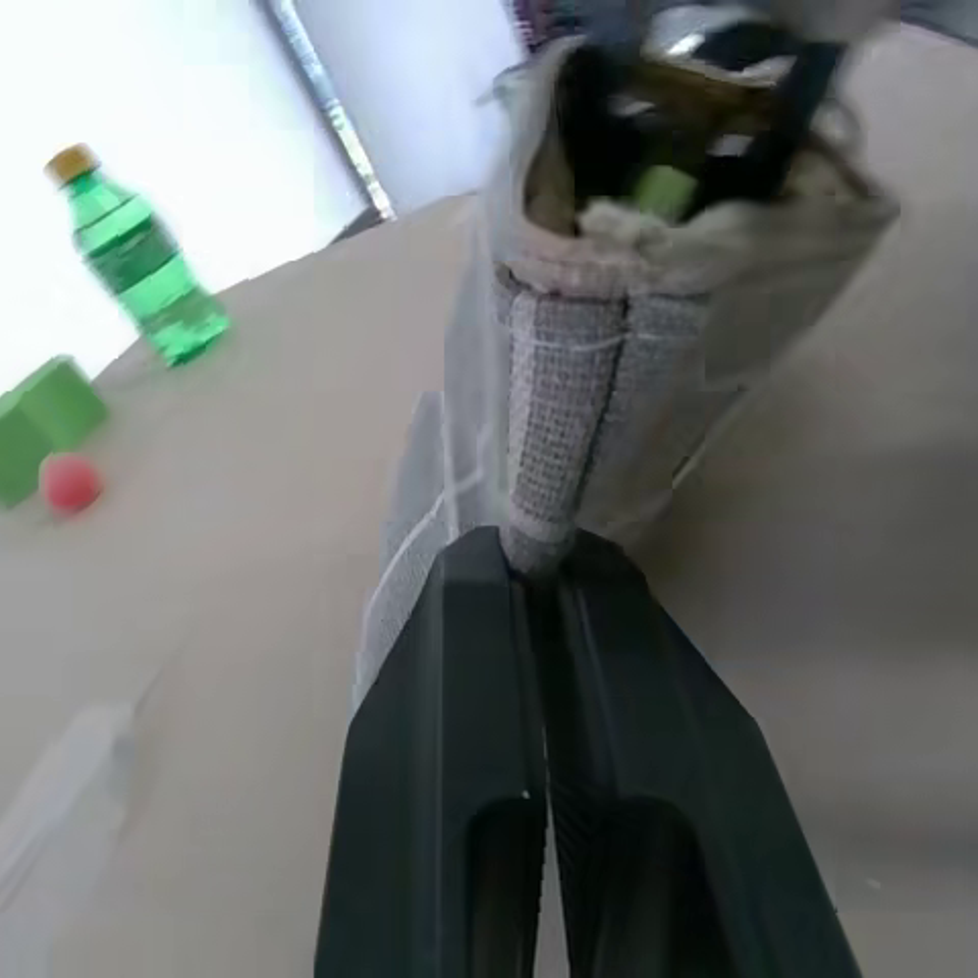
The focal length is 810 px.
the green bottle at (121, 235) physical width: 2.3 in.
